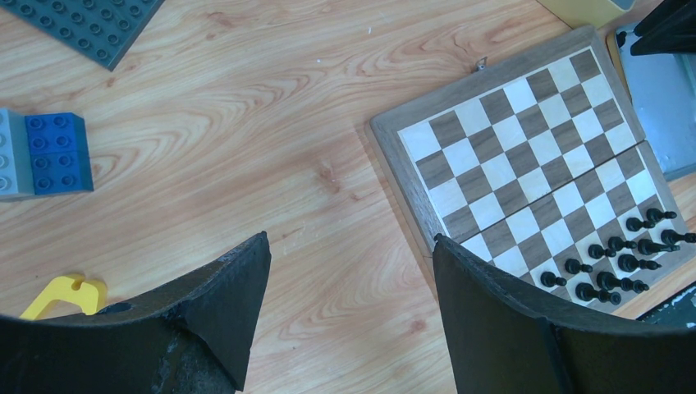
What forward advance puts the fingertips level with the grey-blue block located at (98, 26)? -> 22.4 cm
Operator check: the grey-blue block located at (98, 26) left or right of TCP? -> Left
How far forward until the jaws are level with the blue block located at (57, 131)? -> 13.8 cm
Along the approach axis only, how far from the fingertips to the black pawn located at (576, 267)? -> 9.3 cm
Is the board located at (518, 158) on the left or right of the gripper as seen in the photo? -> Right
